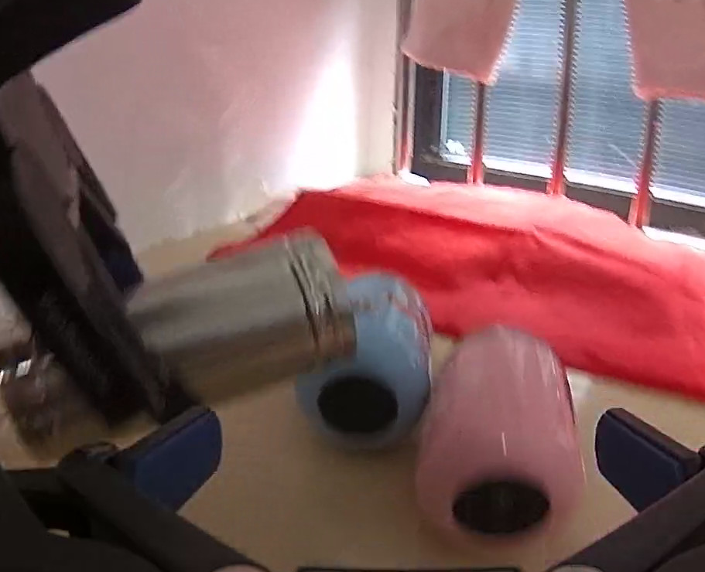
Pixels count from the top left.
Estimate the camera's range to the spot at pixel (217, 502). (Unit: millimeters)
~303 millimeters
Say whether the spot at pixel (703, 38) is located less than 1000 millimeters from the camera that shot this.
yes
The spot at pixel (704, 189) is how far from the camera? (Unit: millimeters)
~753 millimeters
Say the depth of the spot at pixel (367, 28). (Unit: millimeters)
~993 millimeters
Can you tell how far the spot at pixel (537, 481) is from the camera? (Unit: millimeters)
~235 millimeters
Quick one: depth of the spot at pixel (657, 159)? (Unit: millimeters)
~765 millimeters
